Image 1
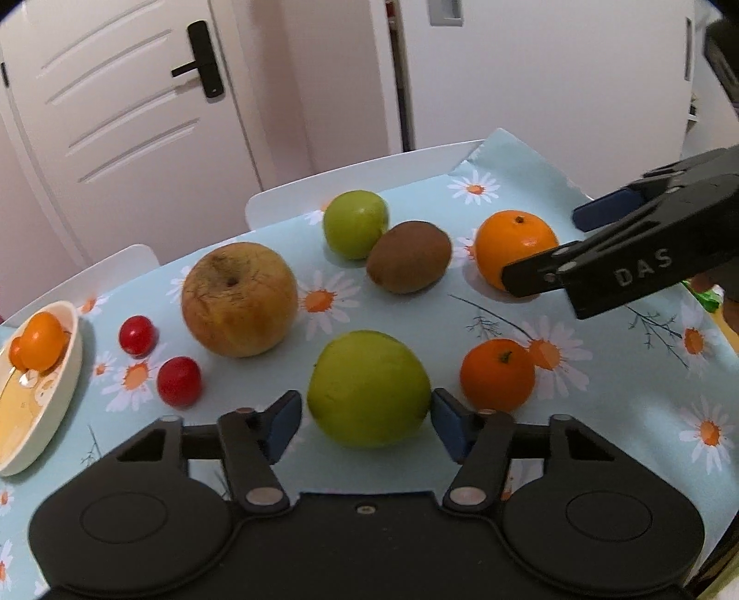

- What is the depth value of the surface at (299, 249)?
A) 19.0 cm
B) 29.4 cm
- B
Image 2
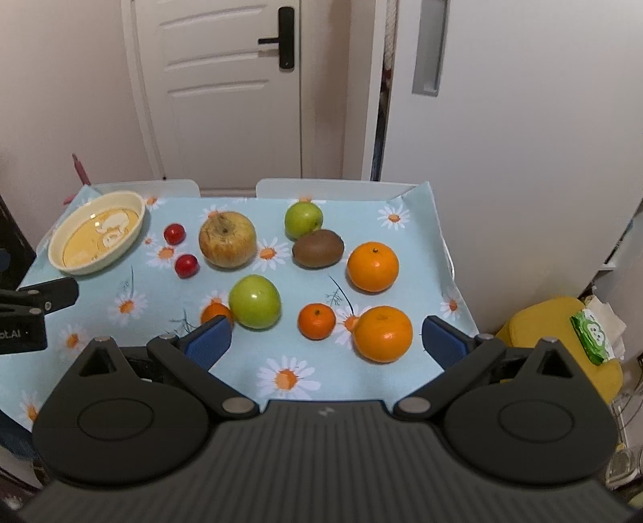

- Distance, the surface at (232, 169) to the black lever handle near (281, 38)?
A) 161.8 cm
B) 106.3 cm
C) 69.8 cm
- C
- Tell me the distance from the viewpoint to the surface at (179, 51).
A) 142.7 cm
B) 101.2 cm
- B
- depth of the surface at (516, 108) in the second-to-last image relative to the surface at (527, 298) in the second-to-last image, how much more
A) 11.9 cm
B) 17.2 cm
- B
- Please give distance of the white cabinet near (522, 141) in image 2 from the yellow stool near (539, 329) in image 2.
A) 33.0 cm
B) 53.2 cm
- B
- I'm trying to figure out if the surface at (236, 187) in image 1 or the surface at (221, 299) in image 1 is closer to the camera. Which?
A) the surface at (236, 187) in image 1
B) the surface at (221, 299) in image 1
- B
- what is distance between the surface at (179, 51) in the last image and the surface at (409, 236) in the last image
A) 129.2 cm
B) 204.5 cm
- A
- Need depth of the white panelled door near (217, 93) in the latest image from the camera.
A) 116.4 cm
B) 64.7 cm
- A
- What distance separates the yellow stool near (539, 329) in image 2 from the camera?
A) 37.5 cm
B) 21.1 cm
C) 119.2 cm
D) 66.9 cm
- D
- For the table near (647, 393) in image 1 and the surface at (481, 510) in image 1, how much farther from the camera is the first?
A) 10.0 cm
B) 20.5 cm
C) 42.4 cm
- A
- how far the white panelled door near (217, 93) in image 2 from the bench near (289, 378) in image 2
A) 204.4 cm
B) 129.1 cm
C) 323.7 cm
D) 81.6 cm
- B
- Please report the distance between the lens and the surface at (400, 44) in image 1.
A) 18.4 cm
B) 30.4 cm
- B
